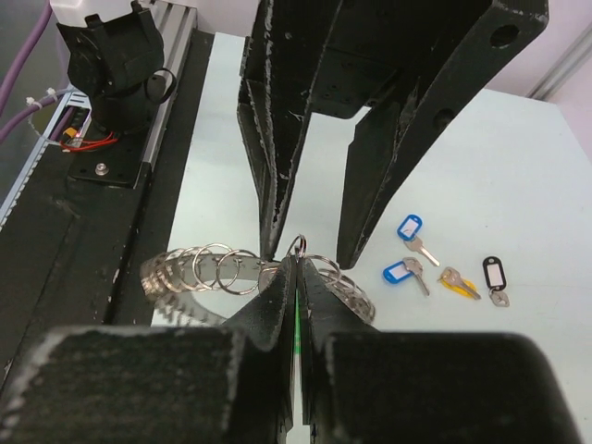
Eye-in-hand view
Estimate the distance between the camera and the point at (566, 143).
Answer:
674 millimetres
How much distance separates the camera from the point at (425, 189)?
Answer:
526 millimetres
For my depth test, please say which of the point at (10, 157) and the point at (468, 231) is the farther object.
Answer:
The point at (468, 231)
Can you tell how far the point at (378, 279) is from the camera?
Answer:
426 millimetres
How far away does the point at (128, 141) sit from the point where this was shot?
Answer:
442 millimetres
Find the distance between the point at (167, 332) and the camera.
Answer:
35 millimetres
